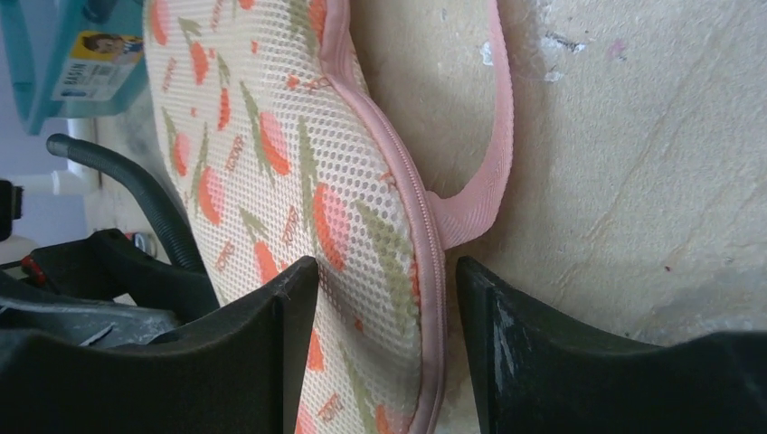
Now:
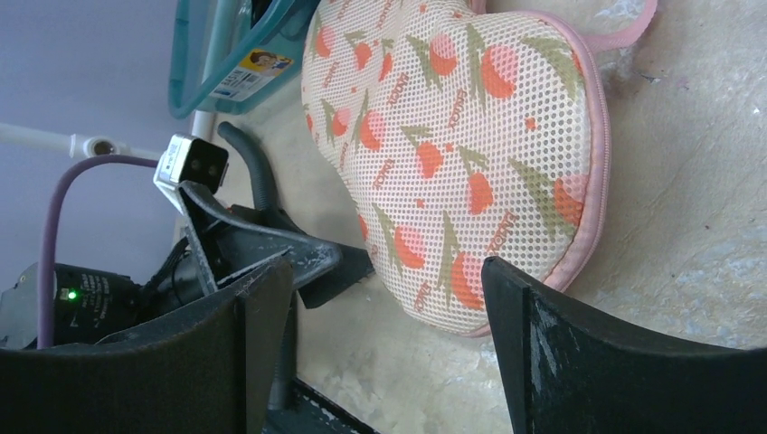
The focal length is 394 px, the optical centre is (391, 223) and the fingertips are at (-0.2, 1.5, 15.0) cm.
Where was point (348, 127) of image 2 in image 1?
[188, 172]
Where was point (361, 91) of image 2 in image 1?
[200, 122]
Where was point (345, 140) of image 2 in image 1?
[185, 188]
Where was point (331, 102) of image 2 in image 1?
[171, 117]
